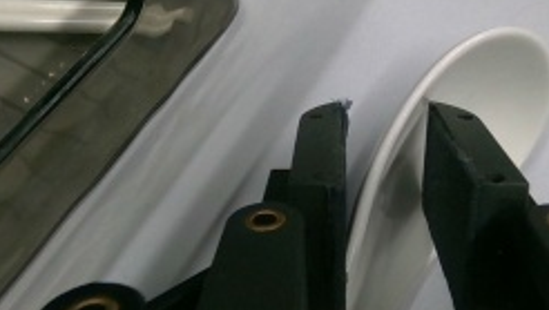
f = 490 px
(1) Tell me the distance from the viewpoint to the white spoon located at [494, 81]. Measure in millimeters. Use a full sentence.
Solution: The white spoon located at [494, 81] is at a depth of 106 mm.
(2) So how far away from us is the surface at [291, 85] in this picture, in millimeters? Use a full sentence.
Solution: Looking through the camera, the surface at [291, 85] is about 131 mm away.
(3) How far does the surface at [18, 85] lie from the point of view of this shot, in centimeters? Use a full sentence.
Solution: Seen from the camera, the surface at [18, 85] lies at a depth of 13.5 cm.
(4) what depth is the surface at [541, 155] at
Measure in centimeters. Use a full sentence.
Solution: The distance from the camera to the surface at [541, 155] is 11.1 cm.
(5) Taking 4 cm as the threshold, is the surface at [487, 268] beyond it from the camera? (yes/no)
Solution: Yes.
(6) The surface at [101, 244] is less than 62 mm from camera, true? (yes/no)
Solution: No.
